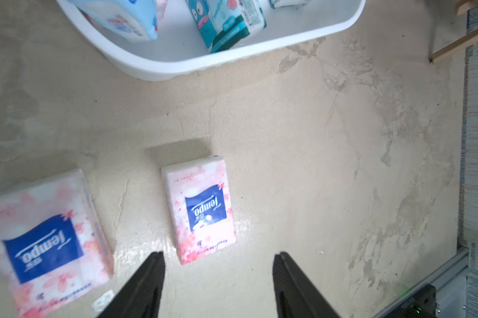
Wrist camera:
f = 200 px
Measure the gap from the fingertips to the tissue packet @ x=38, y=223. Give it in mm. Reply in plain English.

107 millimeters away.

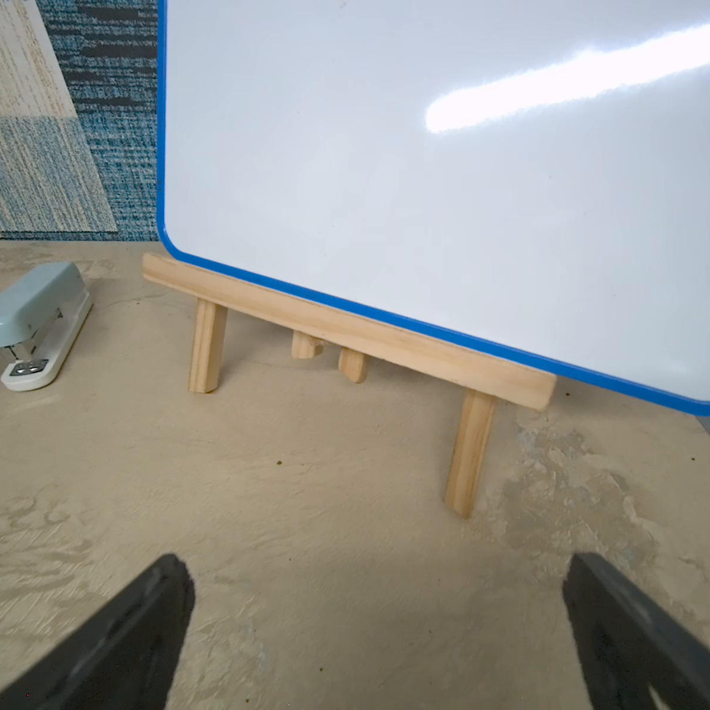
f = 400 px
Measure the gap from the fingertips to the light blue stapler. Give it in mm. Reply in plain English.

286 millimeters away.

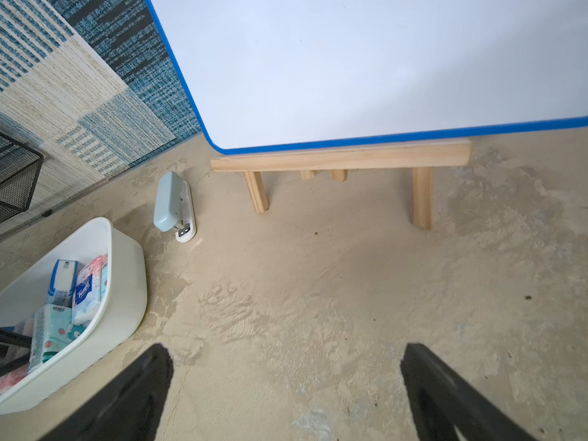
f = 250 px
Measure the gap from the fingertips to the white storage box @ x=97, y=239. Give it in mm. Reply in plain English.

385 millimeters away.

